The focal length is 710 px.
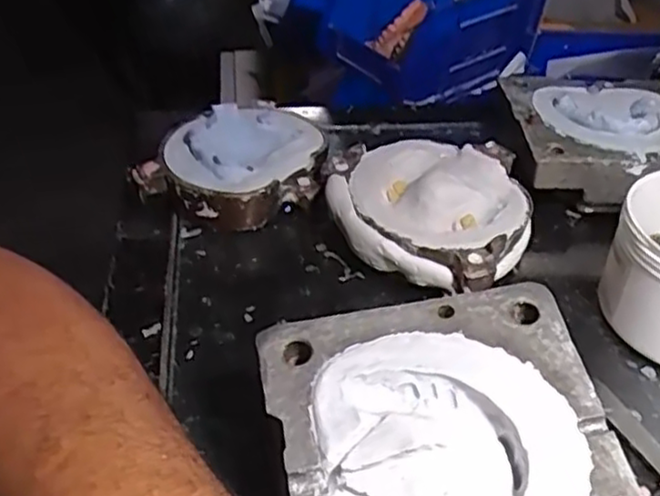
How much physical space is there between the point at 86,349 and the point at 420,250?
169 mm

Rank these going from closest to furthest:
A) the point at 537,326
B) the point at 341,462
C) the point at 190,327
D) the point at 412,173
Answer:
1. the point at 341,462
2. the point at 537,326
3. the point at 190,327
4. the point at 412,173

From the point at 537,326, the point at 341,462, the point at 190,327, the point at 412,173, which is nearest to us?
the point at 341,462

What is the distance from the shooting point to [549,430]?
0.234m

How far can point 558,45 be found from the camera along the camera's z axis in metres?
0.808

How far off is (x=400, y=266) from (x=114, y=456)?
0.191 m

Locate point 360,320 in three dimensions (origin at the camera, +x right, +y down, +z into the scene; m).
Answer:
(0.012, 0.028, 0.271)

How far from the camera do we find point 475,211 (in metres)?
0.376

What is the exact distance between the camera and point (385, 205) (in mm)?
385

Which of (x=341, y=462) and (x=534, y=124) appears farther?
(x=534, y=124)

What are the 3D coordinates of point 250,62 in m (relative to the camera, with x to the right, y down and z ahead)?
(-0.110, -0.257, 0.993)

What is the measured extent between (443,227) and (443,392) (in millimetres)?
134

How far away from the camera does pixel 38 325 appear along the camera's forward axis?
24.9 centimetres

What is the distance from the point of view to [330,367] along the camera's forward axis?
25.5cm

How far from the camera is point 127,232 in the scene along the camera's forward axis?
0.407 meters

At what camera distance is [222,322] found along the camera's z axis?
1.145 feet

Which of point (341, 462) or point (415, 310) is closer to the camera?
point (341, 462)

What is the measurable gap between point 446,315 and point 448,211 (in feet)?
0.378

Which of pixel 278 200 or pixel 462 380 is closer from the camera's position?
pixel 462 380

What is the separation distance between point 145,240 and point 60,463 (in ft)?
0.707

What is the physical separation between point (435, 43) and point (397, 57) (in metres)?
0.037

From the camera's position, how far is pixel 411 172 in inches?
15.69

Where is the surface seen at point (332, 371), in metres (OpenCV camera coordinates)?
(0.001, 0.044, 0.254)
